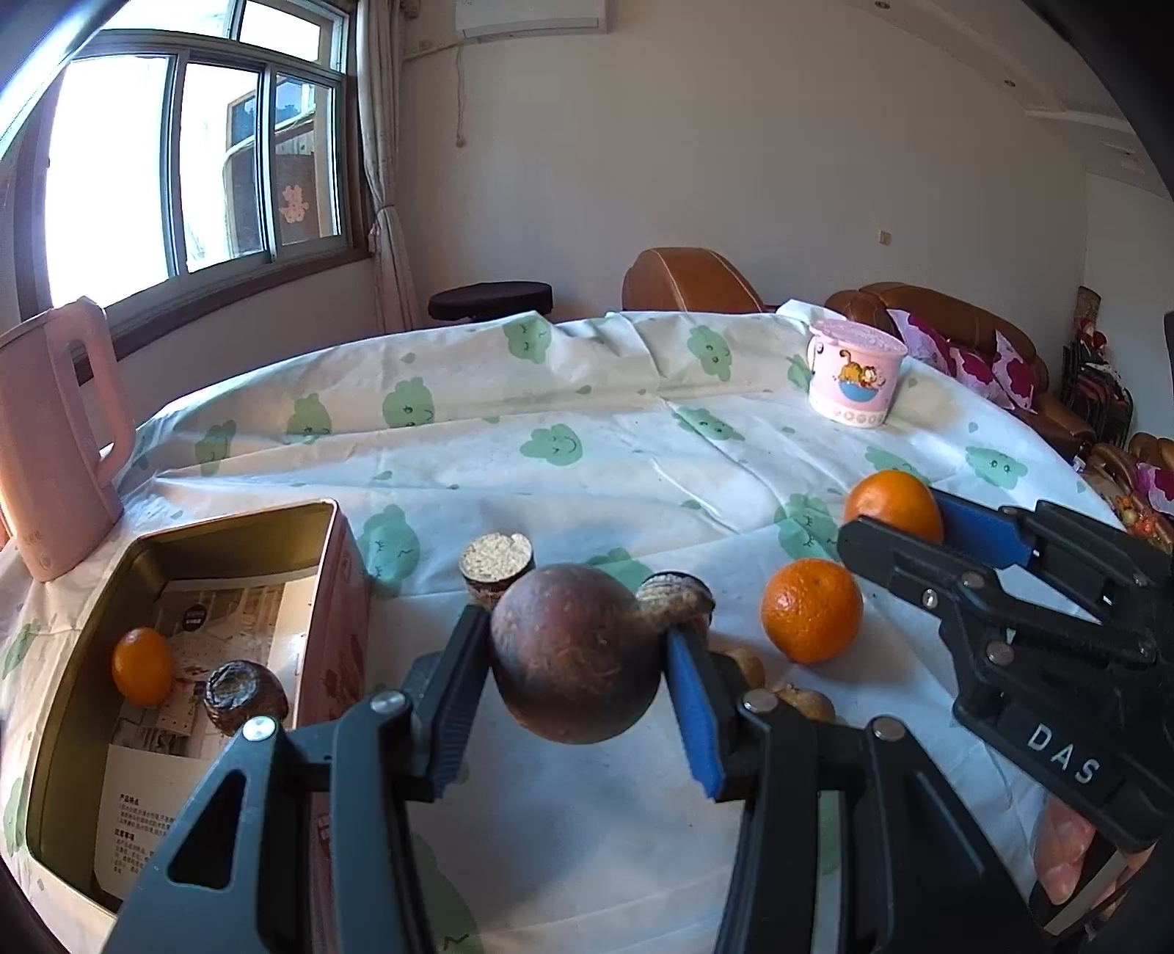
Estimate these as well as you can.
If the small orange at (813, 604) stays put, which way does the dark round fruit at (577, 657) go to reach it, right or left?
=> Right
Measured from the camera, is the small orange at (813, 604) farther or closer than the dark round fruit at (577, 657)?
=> Farther
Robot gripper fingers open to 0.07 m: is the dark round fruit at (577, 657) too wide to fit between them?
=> No
